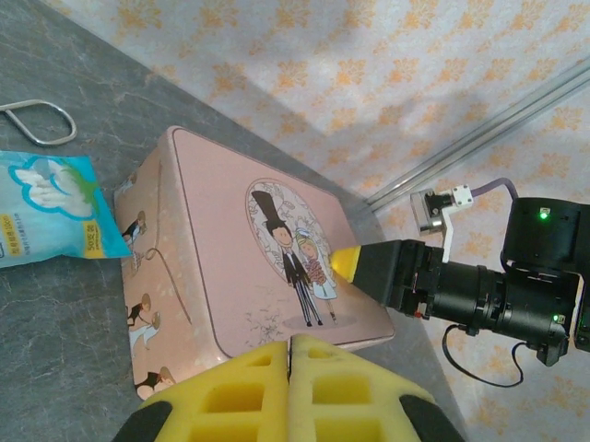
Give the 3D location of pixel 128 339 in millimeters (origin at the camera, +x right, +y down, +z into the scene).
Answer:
(-111, 81, 247)

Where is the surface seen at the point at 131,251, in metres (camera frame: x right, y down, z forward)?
(-0.118, 0.022, 0.268)

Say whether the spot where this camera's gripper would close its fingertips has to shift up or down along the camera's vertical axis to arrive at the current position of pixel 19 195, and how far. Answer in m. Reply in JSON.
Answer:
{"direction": "up", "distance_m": 0.051}

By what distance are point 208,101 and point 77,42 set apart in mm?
200

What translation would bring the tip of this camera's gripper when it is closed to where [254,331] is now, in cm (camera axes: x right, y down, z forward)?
(-2.3, 3.2, 12.7)

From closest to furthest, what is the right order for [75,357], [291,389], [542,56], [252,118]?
[291,389]
[75,357]
[252,118]
[542,56]

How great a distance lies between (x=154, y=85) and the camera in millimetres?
431

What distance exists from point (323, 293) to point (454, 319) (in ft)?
0.40

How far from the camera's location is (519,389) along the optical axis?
0.62 metres

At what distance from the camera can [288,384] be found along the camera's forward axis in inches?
2.69

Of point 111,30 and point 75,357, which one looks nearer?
point 75,357

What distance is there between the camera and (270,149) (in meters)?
0.58

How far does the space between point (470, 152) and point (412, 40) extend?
12.83 inches

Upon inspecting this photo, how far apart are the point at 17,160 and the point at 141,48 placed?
0.27m

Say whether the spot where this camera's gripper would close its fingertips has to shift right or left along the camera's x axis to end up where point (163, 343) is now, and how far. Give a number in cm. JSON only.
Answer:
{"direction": "left", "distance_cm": 7.9}

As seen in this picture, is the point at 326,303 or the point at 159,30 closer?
the point at 326,303

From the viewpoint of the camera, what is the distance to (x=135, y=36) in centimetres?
43.8

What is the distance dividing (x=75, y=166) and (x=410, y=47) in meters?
0.51

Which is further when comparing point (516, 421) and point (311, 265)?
point (516, 421)

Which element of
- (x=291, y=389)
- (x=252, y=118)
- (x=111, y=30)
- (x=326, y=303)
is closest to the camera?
(x=291, y=389)

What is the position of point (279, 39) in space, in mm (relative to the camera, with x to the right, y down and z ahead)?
(-15, -250, 493)

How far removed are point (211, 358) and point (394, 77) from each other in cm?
55.6

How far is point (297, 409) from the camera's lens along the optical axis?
61 millimetres

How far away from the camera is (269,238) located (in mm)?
289

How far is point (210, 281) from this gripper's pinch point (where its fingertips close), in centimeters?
13.2

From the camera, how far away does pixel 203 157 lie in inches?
10.86

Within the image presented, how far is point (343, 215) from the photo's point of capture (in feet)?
1.43
